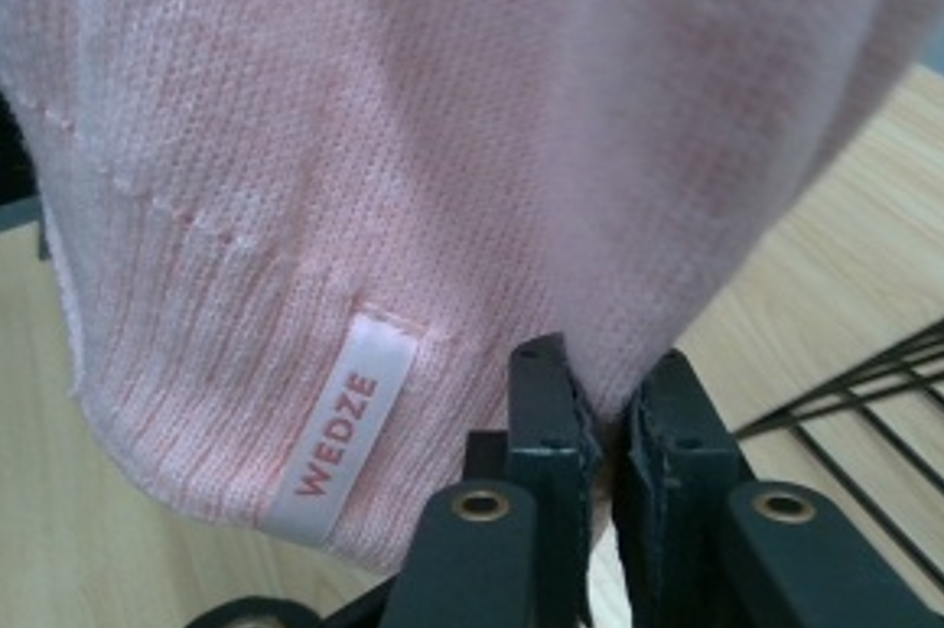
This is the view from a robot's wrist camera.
Q: Before I do anything, I need to know how wide the white WEDZE label is.
A: 12 mm wide.
Q: Estimate the distance from the camera to the pink knit.
A: Around 97 mm.
